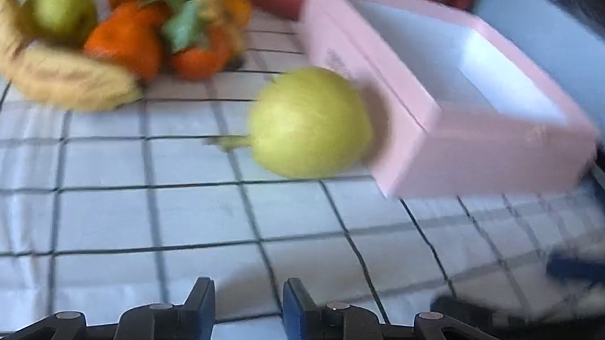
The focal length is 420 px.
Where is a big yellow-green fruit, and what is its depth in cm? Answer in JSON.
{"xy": [310, 121], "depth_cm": 19.4}
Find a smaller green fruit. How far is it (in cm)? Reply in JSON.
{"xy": [61, 8], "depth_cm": 25.1}
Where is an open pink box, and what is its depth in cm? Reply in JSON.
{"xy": [471, 147], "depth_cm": 21.6}
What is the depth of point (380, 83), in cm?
23.9
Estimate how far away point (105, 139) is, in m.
0.229
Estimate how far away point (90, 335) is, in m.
0.087
